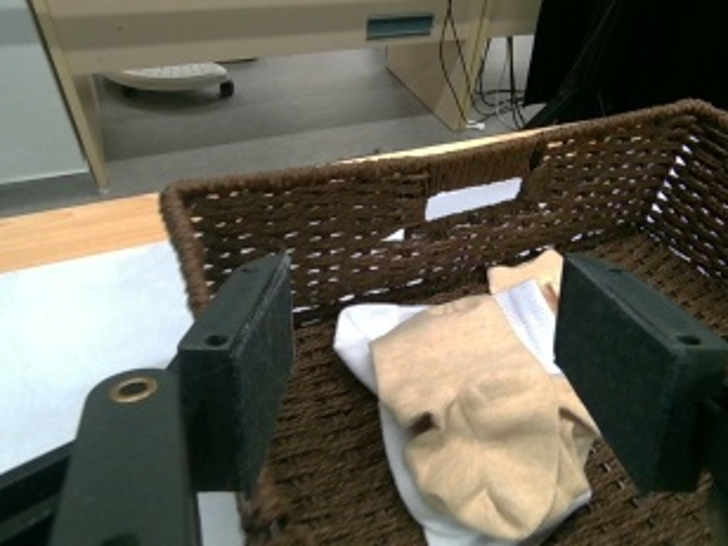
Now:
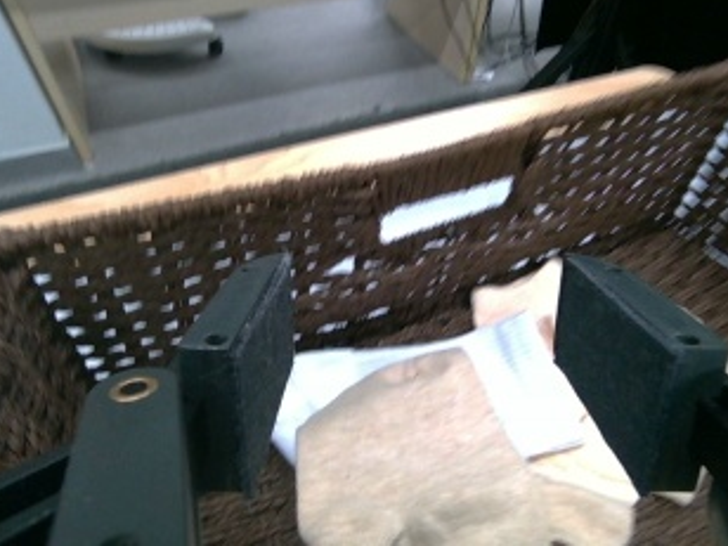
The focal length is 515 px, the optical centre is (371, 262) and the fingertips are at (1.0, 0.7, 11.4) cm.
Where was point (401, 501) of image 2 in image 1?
[452, 380]
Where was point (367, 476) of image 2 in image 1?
[426, 368]
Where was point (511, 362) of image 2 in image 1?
[522, 317]
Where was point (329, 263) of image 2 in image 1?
[387, 232]
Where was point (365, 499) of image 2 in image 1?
[426, 380]
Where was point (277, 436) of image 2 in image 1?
[345, 357]
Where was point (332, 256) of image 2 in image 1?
[389, 226]
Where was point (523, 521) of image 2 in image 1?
[539, 393]
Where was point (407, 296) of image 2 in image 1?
[437, 270]
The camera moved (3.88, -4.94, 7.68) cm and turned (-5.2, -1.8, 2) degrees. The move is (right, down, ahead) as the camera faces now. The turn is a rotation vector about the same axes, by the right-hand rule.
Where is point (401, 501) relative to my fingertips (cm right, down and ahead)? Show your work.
Match in image 1: (452, 380)
Lens distortion: small
With the camera's turn undone = (452, 380) rotated by (5.2, 1.8, -2) degrees = (470, 329)
Disparity in y = 329 − 501 = -172 px
Pixels from centre = 329 − 262 = 67 px
Depth = (focal length × move down − pixels from centre × move ahead) ÷ disparity = (515 × (-4.94) − 67 × 7.68) ÷ (-172) = (-2544.1 − 514.56) ÷ (-172) = -3058.66 ÷ (-172) = 17.8 cm
Right of the camera = (x − centre x) × depth ÷ focal length = (401 − 371) × 17.8 ÷ 515 = 1.0 cm
Down from the camera = (y − centre y) × depth ÷ focal length = (501 − 262) × 17.8 ÷ 515 = 8.3 cm
Offset = (right, down, depth) − fingertips = (1.0, 8.3, 17.8) − (1.0, 0.7, 11.4) = (0.0, 7.6, 6.4) cm
Between the fingers? no
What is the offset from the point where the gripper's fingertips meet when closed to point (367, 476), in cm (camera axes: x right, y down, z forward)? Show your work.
Match in image 1: (426, 368)
Lens distortion: small
With the camera's turn undone = (426, 368) rotated by (5.2, 1.8, -2) degrees = (444, 318)
Disparity in y = 318 − 476 = -158 px
Pixels from centre = 318 − 262 = 56 px
Depth = (focal length × move down − pixels from centre × move ahead) ÷ disparity = (515 × (-4.94) − 56 × 7.68) ÷ (-158) = (-2544.1 − 430.08) ÷ (-158) = -2974.18 ÷ (-158) = 18.8 cm
Right of the camera = (x − centre x) × depth ÷ focal length = (367 − 371) × 18.8 ÷ 515 = -0.1 cm
Down from the camera = (y − centre y) × depth ÷ focal length = (476 − 262) × 18.8 ÷ 515 = 7.8 cm
Offset = (right, down, depth) − fingertips = (-0.1, 7.8, 18.8) − (1.0, 0.7, 11.4) = (-1.1, 7.1, 7.4) cm
Between the fingers? no
